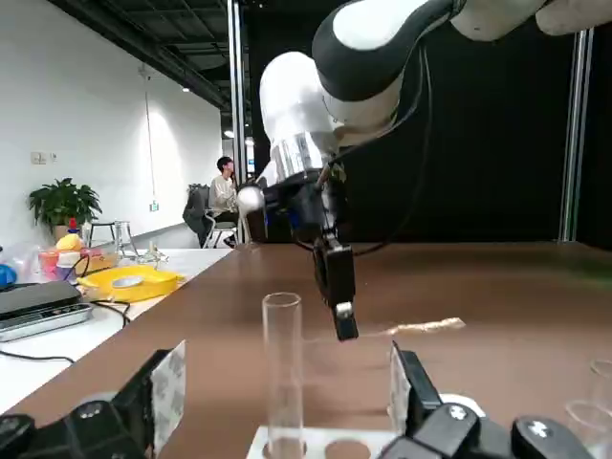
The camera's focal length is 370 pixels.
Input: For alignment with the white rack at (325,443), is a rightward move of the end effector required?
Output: Yes
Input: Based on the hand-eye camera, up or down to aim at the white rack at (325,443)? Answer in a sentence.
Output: Seen from the hand camera, aiming at the white rack at (325,443) calls for a shift down.
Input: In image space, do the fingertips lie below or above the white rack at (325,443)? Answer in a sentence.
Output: The fingertips appear above the white rack at (325,443) in the image.
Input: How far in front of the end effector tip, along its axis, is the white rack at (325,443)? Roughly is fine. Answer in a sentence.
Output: Looking down the gripper's axis, the fingertips are behind the white rack at (325,443) by 3 cm.
